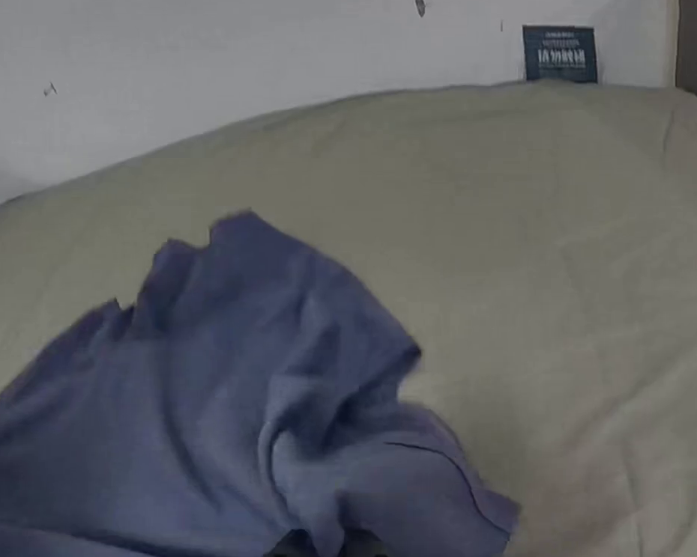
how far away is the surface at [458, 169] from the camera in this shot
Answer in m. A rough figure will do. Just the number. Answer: 0.50
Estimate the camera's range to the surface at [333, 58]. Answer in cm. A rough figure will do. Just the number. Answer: 90
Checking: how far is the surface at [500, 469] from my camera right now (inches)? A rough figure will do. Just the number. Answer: 8
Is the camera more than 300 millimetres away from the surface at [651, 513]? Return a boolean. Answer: false
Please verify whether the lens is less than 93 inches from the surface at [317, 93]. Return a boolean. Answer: true
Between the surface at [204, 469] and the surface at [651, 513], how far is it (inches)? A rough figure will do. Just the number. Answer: 10
